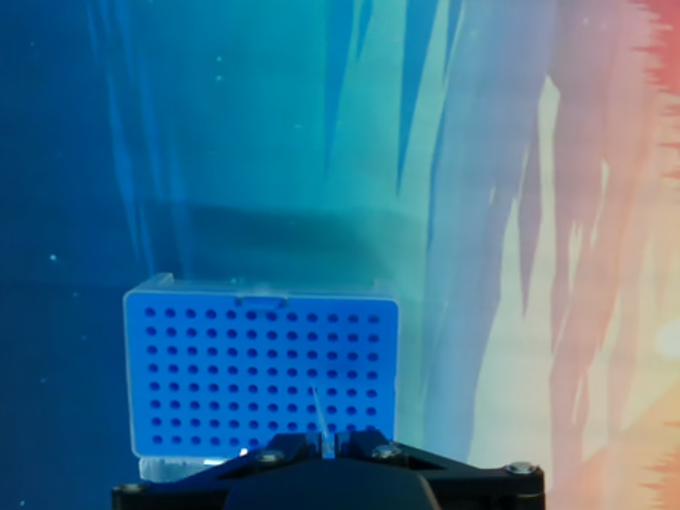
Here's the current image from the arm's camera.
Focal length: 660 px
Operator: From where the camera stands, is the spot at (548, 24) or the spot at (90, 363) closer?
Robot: spot at (548, 24)
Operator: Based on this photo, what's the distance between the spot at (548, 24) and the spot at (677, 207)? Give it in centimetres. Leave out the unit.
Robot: 10.2
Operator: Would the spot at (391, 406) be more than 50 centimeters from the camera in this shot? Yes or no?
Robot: no
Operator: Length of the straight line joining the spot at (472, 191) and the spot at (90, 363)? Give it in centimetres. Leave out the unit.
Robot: 20.8
